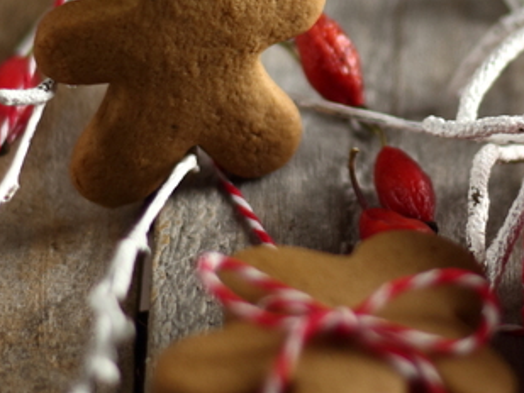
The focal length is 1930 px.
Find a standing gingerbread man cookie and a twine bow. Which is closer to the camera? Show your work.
Standing gingerbread man cookie: pixel (180, 46), depth ≈ 42.8 cm
Twine bow: pixel (370, 341), depth ≈ 37.3 cm
Comparison: 37.3 < 42.8
Closer: twine bow
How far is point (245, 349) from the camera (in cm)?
37.6
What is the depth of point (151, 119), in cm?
43.5
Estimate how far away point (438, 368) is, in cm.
37.8
